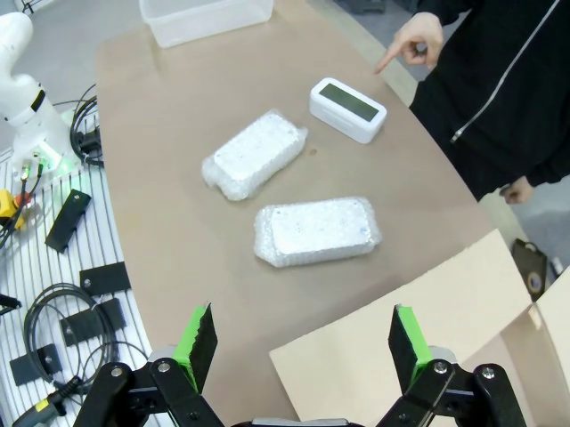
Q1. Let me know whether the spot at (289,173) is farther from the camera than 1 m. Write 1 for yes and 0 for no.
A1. 0

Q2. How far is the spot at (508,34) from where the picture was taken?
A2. 0.414 m

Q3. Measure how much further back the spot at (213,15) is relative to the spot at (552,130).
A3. 0.166 m

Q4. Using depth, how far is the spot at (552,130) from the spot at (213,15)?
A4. 0.767 m

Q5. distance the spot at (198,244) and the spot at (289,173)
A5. 0.188 m

